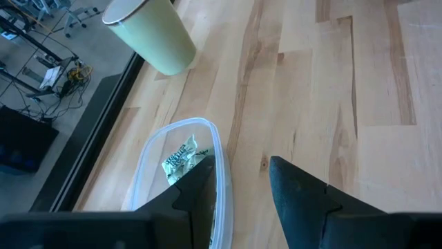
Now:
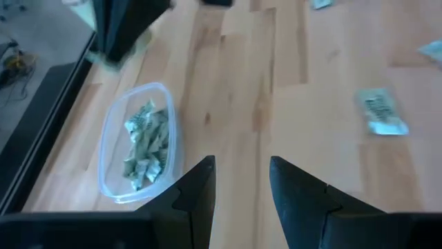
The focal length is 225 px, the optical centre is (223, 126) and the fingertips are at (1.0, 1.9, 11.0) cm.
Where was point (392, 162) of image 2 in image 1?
out of view
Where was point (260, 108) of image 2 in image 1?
[340, 156]
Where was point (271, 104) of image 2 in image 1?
[357, 151]
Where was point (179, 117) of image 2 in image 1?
[227, 160]
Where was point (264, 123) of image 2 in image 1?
[348, 178]
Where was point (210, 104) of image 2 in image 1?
[267, 145]
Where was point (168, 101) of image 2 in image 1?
[214, 137]
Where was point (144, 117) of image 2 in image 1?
[185, 159]
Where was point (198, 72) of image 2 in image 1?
[250, 100]
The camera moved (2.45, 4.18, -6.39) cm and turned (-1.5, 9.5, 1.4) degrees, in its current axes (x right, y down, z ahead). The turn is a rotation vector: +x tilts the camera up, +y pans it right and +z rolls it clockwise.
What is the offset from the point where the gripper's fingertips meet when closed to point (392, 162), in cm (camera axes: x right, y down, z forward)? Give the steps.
Match in image 1: out of view, so can't triangulate
Depth by eye ≈ 20.8 cm
Right of the camera ≈ 15.9 cm
Down from the camera ≈ 3.3 cm
Offset = (right, down, depth) − fingertips = (15.9, 3.3, 20.8) − (1.0, 1.9, 11.0) = (14.9, 1.4, 9.8) cm
Between the fingers? no
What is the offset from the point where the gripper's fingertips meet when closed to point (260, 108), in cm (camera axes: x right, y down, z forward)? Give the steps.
Match in image 1: (340, 156)
Lens distortion: small
Corrected for the turn = (340, 156) rotated by (1.5, -9.5, -1.4) degrees = (296, 146)
Disparity in y = 146 − 108 = 38 px
Pixels from centre = 146 − 126 = 20 px
Depth = (focal length × move down − pixels from centre × move ahead) ÷ disparity = (225 × 4.18 − 20 × (-6.39)) ÷ 38 = (940.5 − (-127.8)) ÷ 38 = 1068.3 ÷ 38 = 28.1 cm
Right of the camera = (x − centre x) × depth ÷ focal length = (260 − 223) × 28.1 ÷ 225 = 4.6 cm
Down from the camera = (y − centre y) × depth ÷ focal length = (108 − 126) × 28.1 ÷ 225 = -2.2 cm
Offset = (right, down, depth) − fingertips = (4.6, -2.2, 28.1) − (1.0, 1.9, 11.0) = (3.6, -4.1, 17.1) cm
Between the fingers? no
